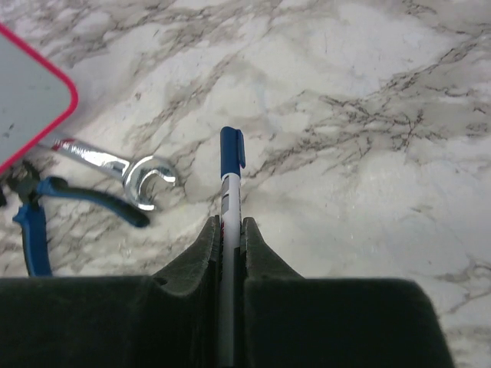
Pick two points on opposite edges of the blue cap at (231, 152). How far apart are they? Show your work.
Actual span ~ 1.3 cm
Opposite edges: (221, 152), (244, 152)
Span in the image = 244 - 221 = 23 px
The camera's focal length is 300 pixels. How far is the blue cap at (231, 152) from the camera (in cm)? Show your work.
Depth = focal length * actual span / span in the image = 300 * 1.3 / 23 = 17.0 cm
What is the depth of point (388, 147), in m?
0.23
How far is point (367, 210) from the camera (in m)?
0.23
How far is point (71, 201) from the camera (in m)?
0.28
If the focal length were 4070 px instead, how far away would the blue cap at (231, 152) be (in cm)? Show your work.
Depth = focal length * actual span / span in the image = 4070 * 1.3 / 23 = 230.0 cm
